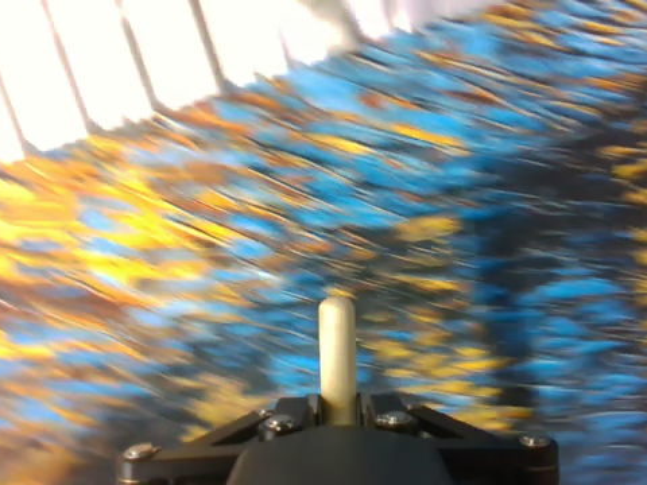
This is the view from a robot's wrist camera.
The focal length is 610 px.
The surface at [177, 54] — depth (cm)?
33.2 cm

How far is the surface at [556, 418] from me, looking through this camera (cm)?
34.7 cm

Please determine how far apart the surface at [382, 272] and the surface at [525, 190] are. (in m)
0.090 m

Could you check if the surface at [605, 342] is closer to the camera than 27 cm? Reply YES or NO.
NO

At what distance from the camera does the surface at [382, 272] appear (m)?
0.341 m

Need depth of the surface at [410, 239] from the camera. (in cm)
33.6 cm

